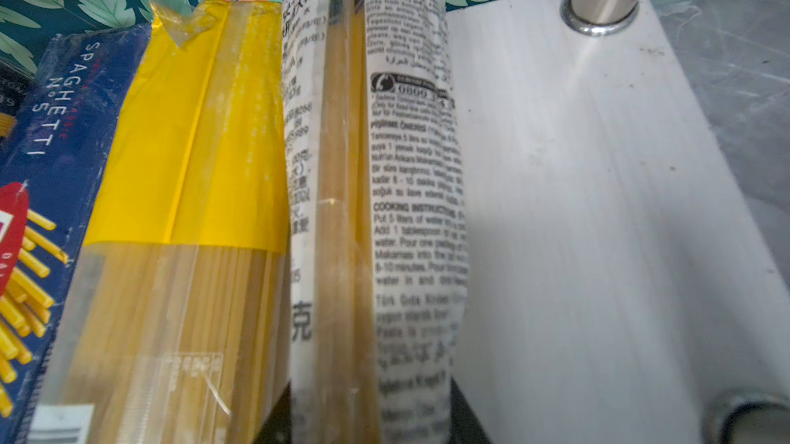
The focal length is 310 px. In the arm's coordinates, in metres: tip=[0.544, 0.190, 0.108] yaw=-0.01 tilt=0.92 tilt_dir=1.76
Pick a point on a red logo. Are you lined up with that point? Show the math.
Red logo: at (4, 212)
Where the gripper would land if lowered straight down: (380, 370)
Offset right in the picture ~ -0.149 m
Offset up in the picture ~ 0.056 m
Picture right, in the arm's axes = (cos(yaw), sin(yaw)) = (cos(-0.01), sin(-0.01)) = (1.000, -0.010)
Picture up, in the arm's axes = (-sin(yaw), cos(yaw)) = (0.010, 1.000)
Move = offset right * picture right + offset up * picture up = -0.149 * (1.000, -0.010) + 0.056 * (0.010, 1.000) = (-0.148, 0.057) m
Goal = tip + move = (0.544, 0.190) + (-0.148, 0.057) = (0.396, 0.247) m
Distance to move = sqrt((-0.148)**2 + 0.057**2) = 0.159 m
Lined up (within 0.02 m)? 0.159 >= 0.02, so no
